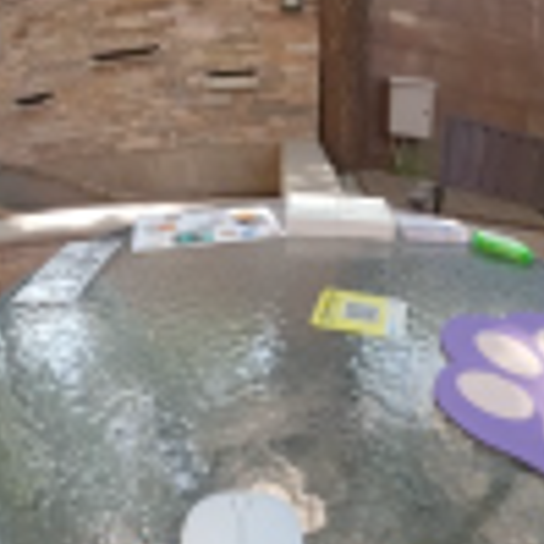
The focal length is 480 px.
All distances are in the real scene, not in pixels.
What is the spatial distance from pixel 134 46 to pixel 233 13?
27.74 inches

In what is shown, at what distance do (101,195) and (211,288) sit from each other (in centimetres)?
320.4

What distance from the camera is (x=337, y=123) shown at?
3.125 m

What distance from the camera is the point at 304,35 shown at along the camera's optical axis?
297.9 cm

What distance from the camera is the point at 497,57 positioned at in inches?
123.75

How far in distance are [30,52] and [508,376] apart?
3.753 meters

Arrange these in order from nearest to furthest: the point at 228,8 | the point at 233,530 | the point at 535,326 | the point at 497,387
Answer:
the point at 233,530 → the point at 497,387 → the point at 535,326 → the point at 228,8

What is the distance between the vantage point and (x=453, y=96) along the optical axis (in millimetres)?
3317

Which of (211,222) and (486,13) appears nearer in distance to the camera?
(211,222)

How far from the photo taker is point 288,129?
3259 millimetres

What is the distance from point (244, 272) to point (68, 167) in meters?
3.291

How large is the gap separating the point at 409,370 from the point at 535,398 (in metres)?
0.116

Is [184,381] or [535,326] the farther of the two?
[535,326]

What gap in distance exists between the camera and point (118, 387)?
0.369m

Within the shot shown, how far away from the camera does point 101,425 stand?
326mm

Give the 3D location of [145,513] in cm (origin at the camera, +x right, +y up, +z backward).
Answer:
(-7.7, -14.2, -25.6)

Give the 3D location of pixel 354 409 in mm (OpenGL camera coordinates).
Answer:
(63, -101, -348)

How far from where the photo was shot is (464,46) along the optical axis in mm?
3137

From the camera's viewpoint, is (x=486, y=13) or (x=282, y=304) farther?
(x=486, y=13)

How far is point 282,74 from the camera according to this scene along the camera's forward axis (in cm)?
310.1

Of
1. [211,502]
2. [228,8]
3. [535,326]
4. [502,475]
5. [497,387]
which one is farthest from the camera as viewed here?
[228,8]

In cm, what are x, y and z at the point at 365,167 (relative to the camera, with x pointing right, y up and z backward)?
(66.4, 78.2, -340.8)

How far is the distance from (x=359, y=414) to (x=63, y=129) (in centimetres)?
356.2
